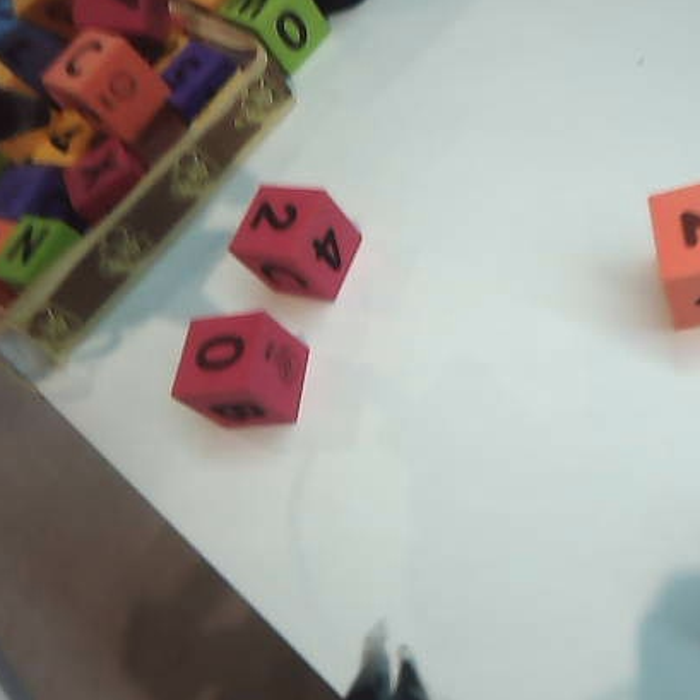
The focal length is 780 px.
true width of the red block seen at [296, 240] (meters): 0.070
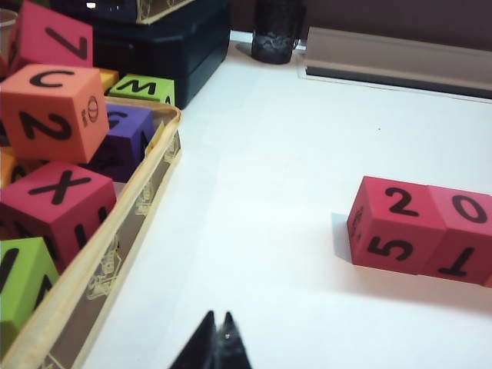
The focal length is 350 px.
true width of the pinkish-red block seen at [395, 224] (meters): 0.074
